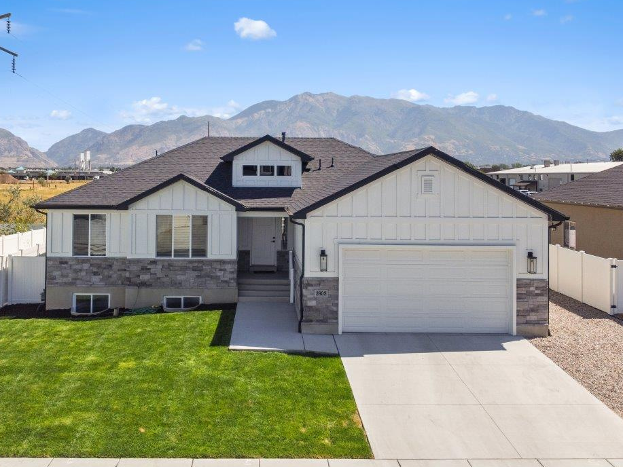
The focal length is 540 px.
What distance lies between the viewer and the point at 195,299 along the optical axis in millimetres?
16880

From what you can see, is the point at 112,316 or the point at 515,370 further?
the point at 112,316

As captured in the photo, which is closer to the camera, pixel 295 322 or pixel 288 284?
pixel 295 322

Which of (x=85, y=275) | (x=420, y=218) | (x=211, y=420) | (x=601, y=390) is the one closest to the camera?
(x=211, y=420)

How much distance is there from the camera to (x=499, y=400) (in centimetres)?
1020

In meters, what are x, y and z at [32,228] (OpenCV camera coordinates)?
(-16.46, -0.30, 30.38)

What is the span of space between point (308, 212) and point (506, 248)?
5.10 metres

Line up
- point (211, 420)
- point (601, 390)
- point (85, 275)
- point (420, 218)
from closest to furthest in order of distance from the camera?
point (211, 420), point (601, 390), point (420, 218), point (85, 275)

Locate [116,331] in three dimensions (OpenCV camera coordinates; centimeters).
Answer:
(-516, 260, 1381)

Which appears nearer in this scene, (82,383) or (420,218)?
(82,383)

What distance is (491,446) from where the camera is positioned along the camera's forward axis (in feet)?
27.8

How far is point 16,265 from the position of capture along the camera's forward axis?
56.3 ft

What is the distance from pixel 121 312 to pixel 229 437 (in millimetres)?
9332

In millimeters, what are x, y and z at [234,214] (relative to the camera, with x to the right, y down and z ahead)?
(-2469, -614, 16884)

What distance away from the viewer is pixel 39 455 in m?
7.55

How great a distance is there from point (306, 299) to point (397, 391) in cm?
411

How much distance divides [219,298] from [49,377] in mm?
6846

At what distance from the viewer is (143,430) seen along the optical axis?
8388mm

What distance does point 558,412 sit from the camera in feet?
32.2

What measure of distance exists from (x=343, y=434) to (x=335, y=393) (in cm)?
156

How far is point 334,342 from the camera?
1324 cm

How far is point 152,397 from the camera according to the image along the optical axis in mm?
9623

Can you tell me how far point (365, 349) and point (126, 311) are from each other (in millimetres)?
7948
